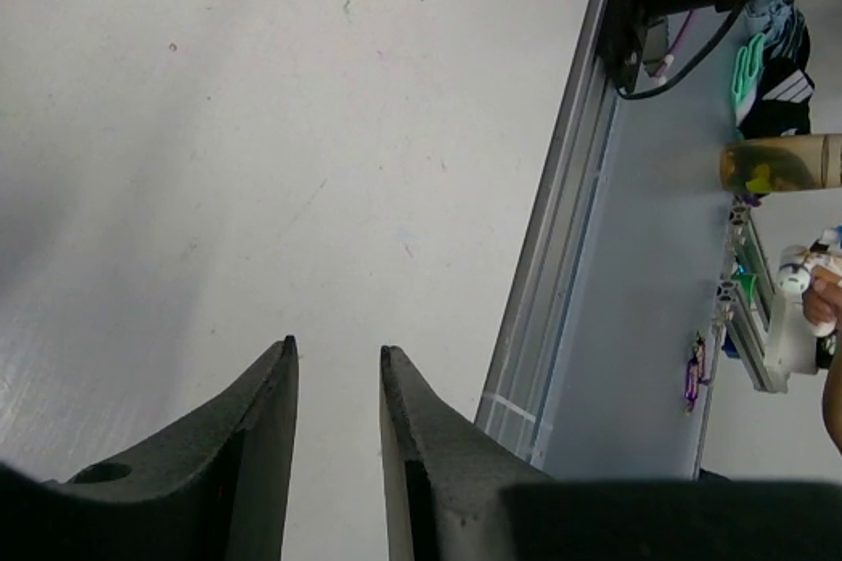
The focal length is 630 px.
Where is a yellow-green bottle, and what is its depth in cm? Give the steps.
Location: (784, 164)
Edges: (797, 135), (802, 188)
Size in the image = sqrt((802 - 797)**2 + (188 - 135)**2) = 53 px
True size ~ 7.0 cm
Depth = focal length * true size / size in the image = 630 * 7.0 / 53 = 83.2 cm
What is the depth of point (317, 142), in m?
0.295
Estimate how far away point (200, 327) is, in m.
0.252
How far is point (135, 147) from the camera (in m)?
0.228
